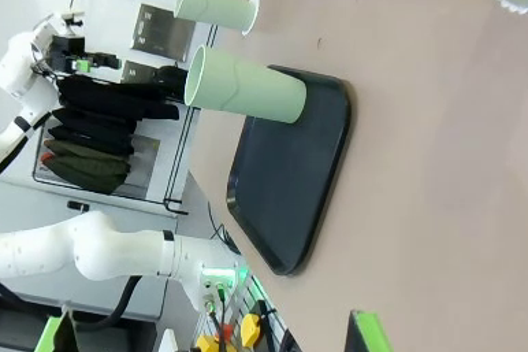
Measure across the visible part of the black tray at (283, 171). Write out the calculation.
Actual size: about 26.5 cm
Edge pixels: (257, 249), (315, 74)
Size in pixels = sqrt((315 - 257)^2 + (249 - 74)^2) = 184 px
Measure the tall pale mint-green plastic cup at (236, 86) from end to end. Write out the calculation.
Actual size: about 17.2 cm
Edge pixels: (188, 74), (305, 103)
Size in pixels = sqrt((305 - 188)^2 + (103 - 74)^2) = 121 px
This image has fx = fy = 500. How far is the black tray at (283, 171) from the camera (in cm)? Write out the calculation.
Distance from the camera = focal length * actual size / size in pixels = 500 * 26.5 / 184 = 72.0 cm
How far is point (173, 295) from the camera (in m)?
4.764
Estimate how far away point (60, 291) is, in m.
4.652
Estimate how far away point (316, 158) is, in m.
0.616
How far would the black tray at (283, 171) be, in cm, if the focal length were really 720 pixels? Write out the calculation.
Distance from the camera = focal length * actual size / size in pixels = 720 * 26.5 / 184 = 103.7 cm
